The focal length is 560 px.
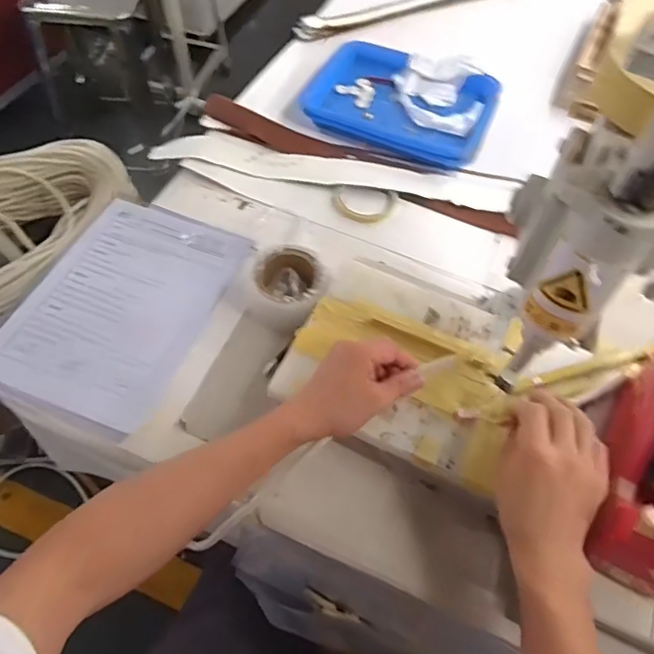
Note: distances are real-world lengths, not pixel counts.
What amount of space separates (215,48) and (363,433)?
5.806ft

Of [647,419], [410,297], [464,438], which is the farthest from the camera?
[410,297]

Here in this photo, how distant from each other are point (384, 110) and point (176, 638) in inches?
30.69

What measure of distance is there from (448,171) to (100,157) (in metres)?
0.650

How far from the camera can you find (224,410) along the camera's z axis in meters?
0.620

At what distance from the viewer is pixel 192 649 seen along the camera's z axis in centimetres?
66.0

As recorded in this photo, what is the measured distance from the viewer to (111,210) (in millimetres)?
752

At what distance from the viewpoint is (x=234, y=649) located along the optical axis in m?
0.674

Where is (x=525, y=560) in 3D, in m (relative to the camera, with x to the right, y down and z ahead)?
(0.158, 0.187, 0.456)

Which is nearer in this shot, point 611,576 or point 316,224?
point 611,576

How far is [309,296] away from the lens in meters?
0.649

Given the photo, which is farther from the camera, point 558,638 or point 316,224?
point 316,224

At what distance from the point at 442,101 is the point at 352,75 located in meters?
0.153

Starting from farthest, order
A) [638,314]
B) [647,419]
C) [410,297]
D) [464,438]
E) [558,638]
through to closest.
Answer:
[638,314] > [410,297] > [464,438] > [647,419] > [558,638]

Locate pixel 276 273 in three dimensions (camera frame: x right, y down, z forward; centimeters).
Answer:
(-6.2, -6.6, 68.1)

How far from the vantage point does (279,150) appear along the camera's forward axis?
84.3 cm

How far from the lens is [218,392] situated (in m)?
0.628

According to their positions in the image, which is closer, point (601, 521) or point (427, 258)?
point (601, 521)

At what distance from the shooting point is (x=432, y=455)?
53.9 cm

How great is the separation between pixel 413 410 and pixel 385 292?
5.63 inches

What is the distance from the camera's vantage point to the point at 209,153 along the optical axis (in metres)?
0.801

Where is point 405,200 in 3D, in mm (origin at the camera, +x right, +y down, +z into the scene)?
(111, -179, 790)

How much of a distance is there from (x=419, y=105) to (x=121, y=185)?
56.5 centimetres
